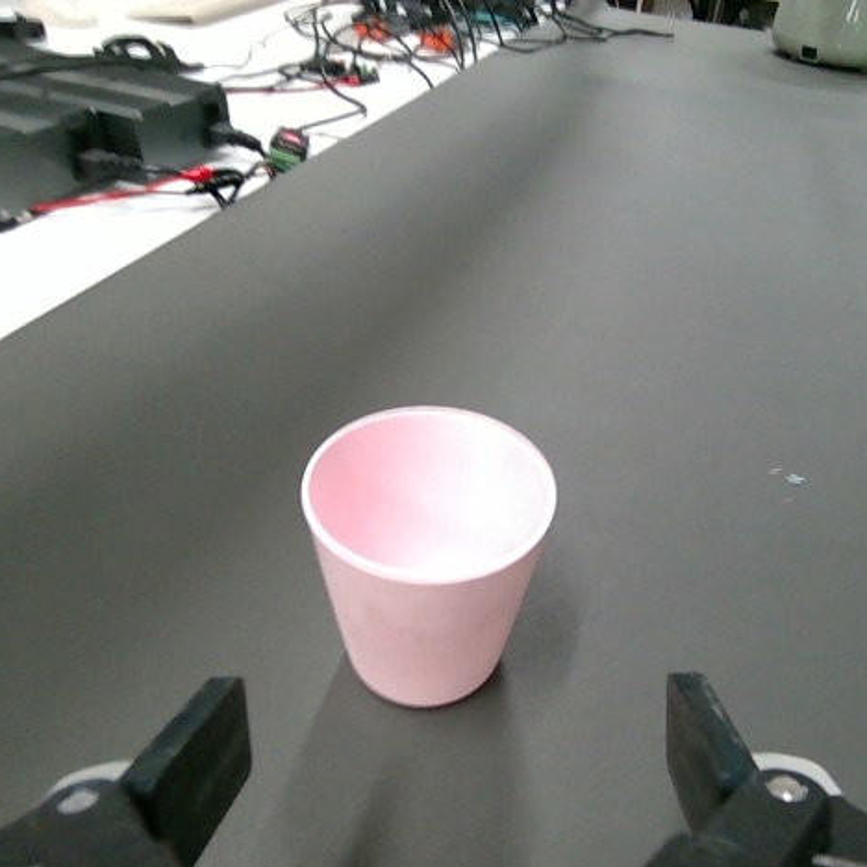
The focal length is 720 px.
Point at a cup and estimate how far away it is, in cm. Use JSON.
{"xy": [428, 501], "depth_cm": 25.4}
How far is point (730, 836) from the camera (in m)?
0.093
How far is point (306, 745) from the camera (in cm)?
23.2
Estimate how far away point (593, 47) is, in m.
1.217
